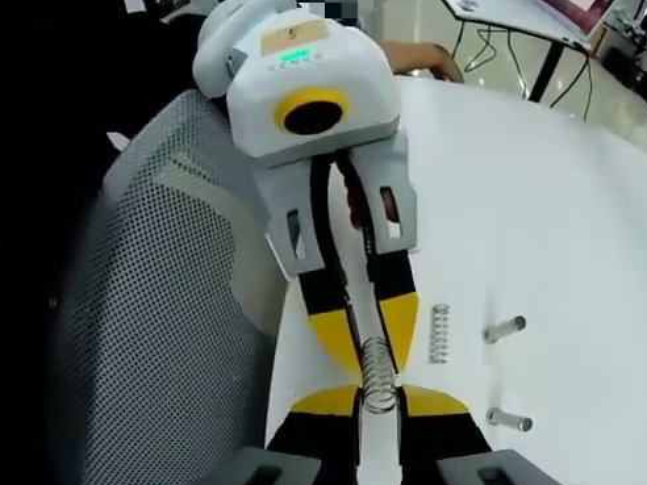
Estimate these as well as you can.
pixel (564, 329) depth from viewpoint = 189 mm
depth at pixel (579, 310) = 193 mm
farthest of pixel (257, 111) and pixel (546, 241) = pixel (546, 241)
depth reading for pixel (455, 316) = 221 mm
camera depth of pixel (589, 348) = 171 mm
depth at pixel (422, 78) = 400 mm
